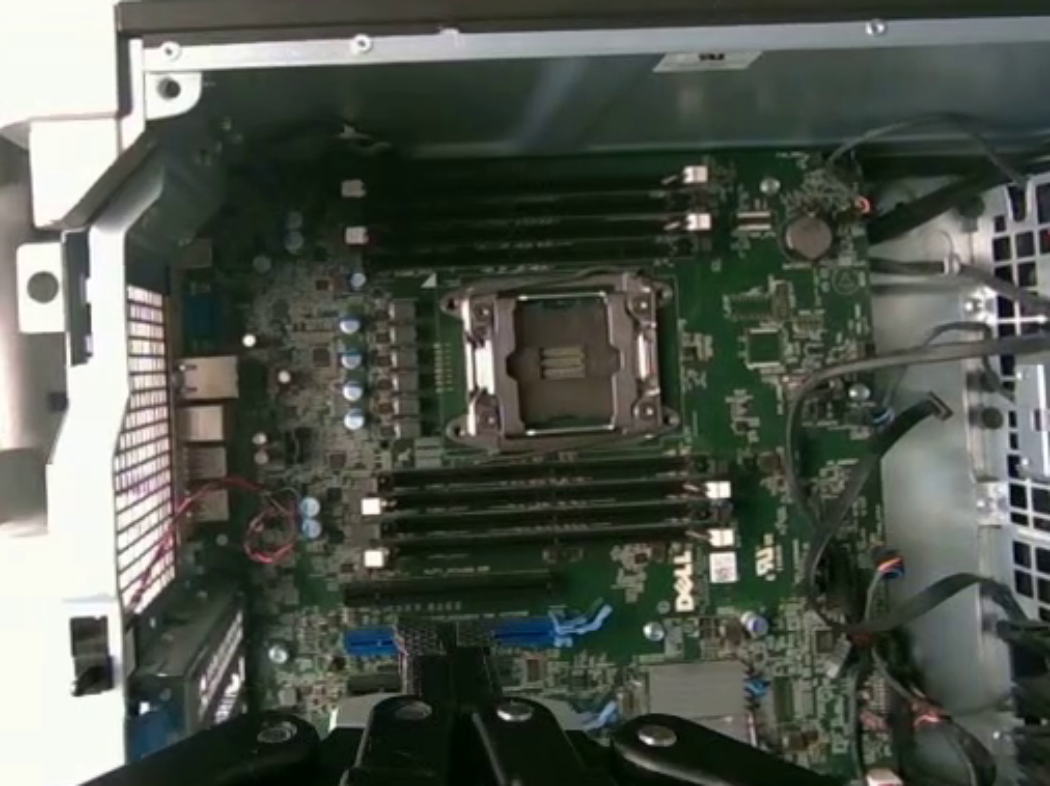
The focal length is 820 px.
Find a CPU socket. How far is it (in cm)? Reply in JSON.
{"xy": [561, 347], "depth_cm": 35.8}
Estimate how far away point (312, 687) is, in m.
0.35
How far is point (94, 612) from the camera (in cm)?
20.6
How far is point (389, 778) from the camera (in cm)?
8.8
